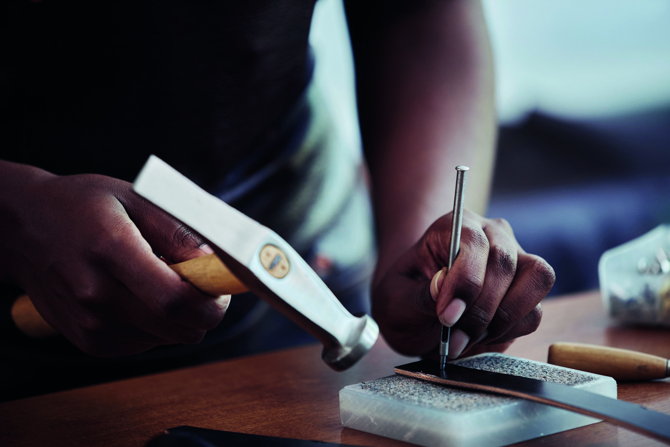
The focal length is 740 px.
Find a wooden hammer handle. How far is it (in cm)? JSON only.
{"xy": [188, 270], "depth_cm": 34.5}
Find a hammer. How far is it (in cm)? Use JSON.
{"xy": [245, 268], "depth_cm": 30.5}
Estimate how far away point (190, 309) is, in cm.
33.9
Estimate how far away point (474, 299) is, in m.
0.395
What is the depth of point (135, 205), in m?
0.372
